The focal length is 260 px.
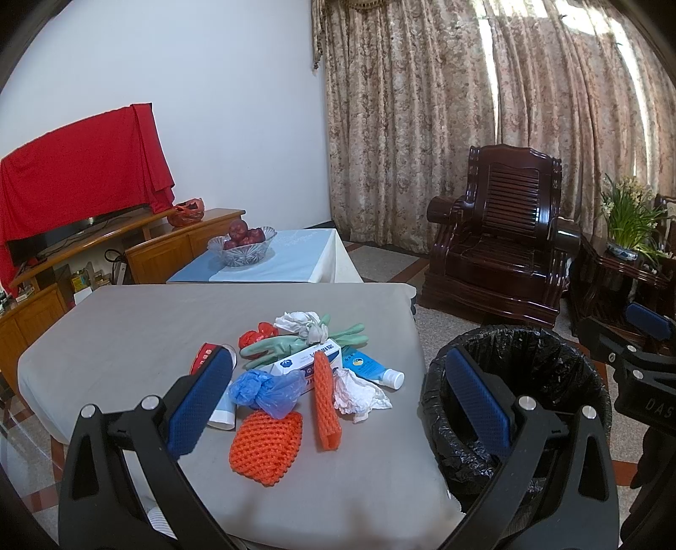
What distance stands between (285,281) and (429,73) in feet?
6.806

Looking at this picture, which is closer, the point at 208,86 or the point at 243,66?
the point at 208,86

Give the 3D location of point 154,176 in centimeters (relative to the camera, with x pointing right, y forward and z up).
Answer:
(-104.9, 110.6, 57.4)

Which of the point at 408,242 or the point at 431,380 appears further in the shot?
the point at 408,242

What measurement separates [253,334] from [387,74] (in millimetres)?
2442

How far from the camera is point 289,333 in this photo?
498 millimetres

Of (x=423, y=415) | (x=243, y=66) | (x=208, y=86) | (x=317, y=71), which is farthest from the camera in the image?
(x=317, y=71)

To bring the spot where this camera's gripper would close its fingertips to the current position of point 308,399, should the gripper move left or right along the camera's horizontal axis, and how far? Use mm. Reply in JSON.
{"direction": "left", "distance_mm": 49}

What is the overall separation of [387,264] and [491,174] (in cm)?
110.0

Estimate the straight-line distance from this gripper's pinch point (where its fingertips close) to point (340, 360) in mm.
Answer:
282

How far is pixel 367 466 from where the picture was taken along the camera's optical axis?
9.91 inches

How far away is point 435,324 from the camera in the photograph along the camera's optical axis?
1.309 meters

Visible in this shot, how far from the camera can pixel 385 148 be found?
2.109 metres

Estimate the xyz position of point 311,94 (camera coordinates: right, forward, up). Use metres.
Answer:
(-0.310, 2.223, 1.916)

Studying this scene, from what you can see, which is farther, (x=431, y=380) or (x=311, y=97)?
(x=311, y=97)

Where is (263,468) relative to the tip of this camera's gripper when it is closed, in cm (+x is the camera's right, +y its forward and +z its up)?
(-9.0, 10.1, -18.4)

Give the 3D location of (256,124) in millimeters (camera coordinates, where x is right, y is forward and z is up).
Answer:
(-732, 1885, 1328)

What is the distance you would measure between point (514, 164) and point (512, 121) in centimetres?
34.8

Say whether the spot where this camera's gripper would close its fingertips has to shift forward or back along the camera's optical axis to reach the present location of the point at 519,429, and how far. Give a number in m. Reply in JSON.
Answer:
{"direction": "back", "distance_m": 0.076}

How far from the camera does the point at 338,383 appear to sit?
1.087ft

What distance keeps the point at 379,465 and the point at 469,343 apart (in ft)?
0.859

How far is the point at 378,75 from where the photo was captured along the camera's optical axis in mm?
1819

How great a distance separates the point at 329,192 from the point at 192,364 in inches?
104.78

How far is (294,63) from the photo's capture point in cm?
192.6

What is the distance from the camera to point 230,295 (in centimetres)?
68.1

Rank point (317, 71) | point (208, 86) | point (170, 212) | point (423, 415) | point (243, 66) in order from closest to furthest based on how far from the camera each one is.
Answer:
point (423, 415) < point (170, 212) < point (208, 86) < point (243, 66) < point (317, 71)

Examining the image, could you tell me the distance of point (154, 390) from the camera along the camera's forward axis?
0.354 m
